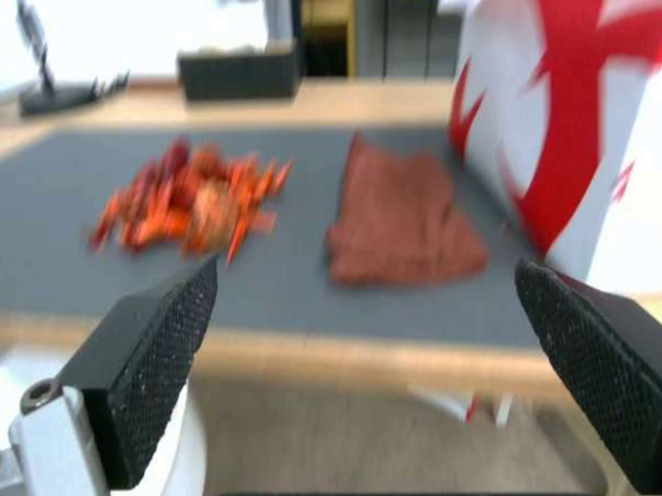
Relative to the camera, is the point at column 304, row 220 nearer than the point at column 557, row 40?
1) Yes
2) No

2

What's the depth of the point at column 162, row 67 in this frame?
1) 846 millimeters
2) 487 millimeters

1

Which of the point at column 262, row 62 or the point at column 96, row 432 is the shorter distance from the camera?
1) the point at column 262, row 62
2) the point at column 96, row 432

2

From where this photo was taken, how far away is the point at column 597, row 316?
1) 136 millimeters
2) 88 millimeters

2

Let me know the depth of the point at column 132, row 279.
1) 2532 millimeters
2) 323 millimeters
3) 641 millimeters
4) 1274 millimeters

2

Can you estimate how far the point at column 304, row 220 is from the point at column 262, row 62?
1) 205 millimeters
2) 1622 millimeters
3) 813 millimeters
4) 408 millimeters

4

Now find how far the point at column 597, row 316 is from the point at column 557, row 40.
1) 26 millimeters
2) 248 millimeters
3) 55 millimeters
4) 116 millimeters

2

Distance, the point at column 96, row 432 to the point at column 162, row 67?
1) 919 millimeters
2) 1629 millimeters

1

